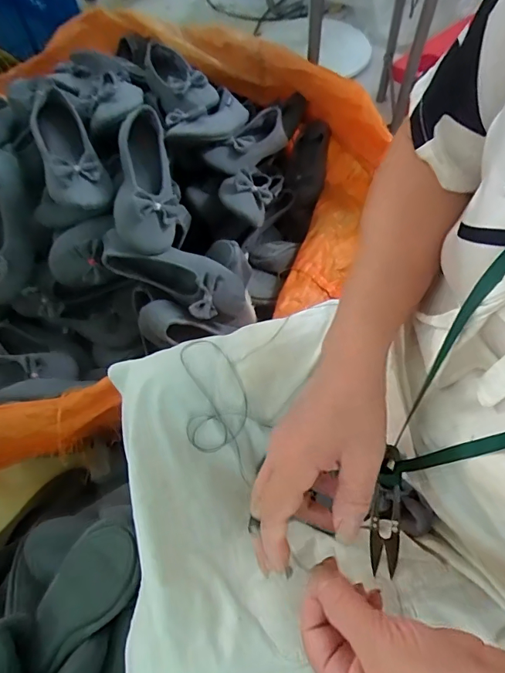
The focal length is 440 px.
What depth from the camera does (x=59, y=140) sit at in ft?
2.49

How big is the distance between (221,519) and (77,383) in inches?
16.63

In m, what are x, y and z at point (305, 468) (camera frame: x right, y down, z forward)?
(0.034, 0.084, 0.283)

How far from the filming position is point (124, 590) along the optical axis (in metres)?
0.51

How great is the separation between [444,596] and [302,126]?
99.5 centimetres

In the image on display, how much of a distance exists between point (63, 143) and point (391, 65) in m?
0.97

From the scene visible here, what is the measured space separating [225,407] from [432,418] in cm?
19.1

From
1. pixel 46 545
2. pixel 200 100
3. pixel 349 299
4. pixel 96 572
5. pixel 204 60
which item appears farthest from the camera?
pixel 204 60

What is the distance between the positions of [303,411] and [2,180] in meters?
0.67

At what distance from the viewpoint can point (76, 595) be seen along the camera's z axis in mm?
524

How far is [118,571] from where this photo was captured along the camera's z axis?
0.52 meters

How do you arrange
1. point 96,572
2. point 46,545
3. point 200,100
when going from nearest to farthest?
1. point 96,572
2. point 46,545
3. point 200,100

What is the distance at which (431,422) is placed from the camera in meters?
0.32

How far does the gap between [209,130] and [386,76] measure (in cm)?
75.8

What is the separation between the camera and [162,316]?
26.40 inches

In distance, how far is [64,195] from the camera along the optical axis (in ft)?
2.25

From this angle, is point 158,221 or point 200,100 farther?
point 200,100

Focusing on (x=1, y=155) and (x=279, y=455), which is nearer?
(x=279, y=455)

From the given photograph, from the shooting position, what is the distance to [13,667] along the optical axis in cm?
53.0

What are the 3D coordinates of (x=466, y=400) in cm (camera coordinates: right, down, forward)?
(13.7, 4.1, 28.4)

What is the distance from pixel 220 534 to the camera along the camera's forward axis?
0.41 metres

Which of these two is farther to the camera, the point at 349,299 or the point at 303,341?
the point at 303,341

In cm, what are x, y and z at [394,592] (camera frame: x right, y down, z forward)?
(11.3, 20.3, 35.2)
